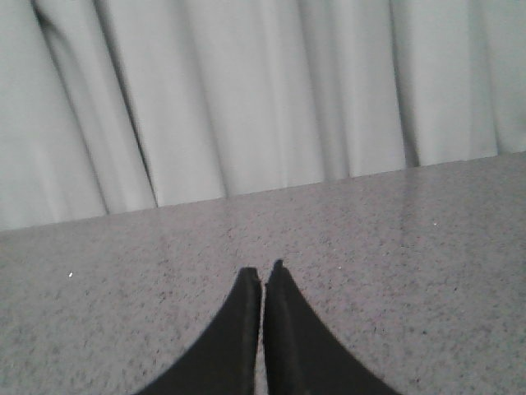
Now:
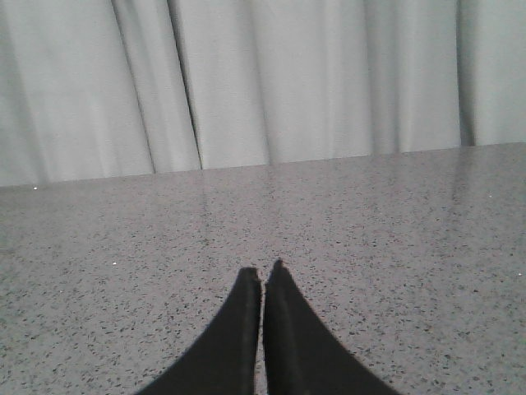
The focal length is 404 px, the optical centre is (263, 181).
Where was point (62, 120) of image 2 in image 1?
[5, 167]
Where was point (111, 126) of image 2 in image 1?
[58, 170]
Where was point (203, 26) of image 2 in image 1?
[149, 66]
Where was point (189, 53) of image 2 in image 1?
[136, 93]
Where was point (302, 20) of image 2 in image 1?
[248, 56]
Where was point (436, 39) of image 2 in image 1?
[376, 70]
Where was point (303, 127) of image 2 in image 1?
[256, 158]
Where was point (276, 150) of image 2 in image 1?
[231, 182]
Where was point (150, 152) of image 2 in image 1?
[102, 193]
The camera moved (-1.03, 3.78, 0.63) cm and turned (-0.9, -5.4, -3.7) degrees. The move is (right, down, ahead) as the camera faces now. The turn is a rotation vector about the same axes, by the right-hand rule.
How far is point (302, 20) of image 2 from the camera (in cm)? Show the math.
In image 1: (248, 56)
Lens distortion: small
Corrected for the turn = (248, 56) rotated by (0.9, 5.4, 3.7) degrees = (294, 49)
Shift in y = 49 − 20 = 29 px
Pixels from centre = 49 − 181 = -132 px
Depth = (focal length × move down − pixels from centre × move ahead) / shift = (404 × 3.78 − (-132) × 0.63) / 29 = (1527.12 − (-83.16)) / 29 = 1610.28 / 29 = 55.5 cm
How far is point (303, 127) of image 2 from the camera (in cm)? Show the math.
In image 1: (256, 158)
Lens distortion: small
Corrected for the turn = (256, 158) rotated by (0.9, 5.4, 3.7) degrees = (296, 152)
Shift in y = 152 − 127 = 25 px
Pixels from centre = 152 − 181 = -29 px
Depth = (focal length × move down − pixels from centre × move ahead) / shift = (404 × 3.78 − (-29) × 0.63) / 25 = (1527.12 − (-18.27)) / 25 = 1545.39 / 25 = 61.8 cm
